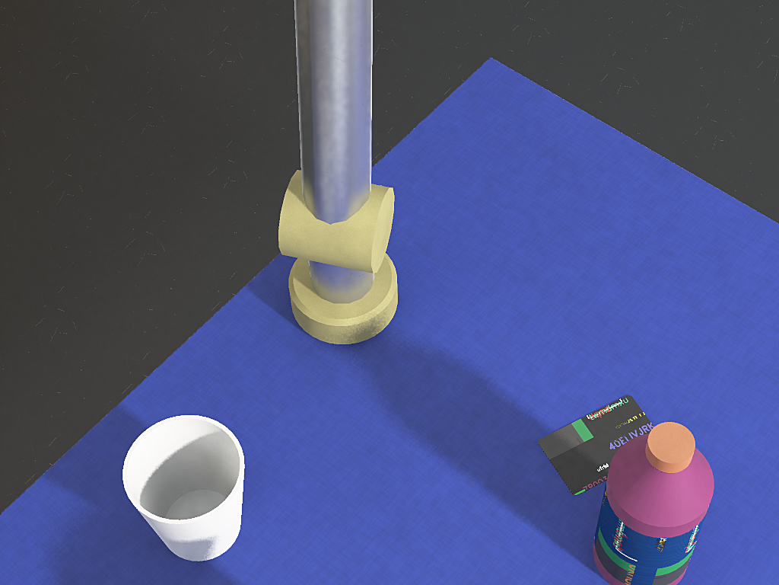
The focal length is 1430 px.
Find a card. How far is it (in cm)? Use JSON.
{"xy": [594, 442], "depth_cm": 110.1}
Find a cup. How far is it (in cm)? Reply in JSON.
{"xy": [188, 484], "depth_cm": 107.7}
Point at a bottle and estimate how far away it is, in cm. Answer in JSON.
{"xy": [653, 508], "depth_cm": 93.1}
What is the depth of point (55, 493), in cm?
109.0
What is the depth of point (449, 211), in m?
1.233
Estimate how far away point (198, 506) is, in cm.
107.6
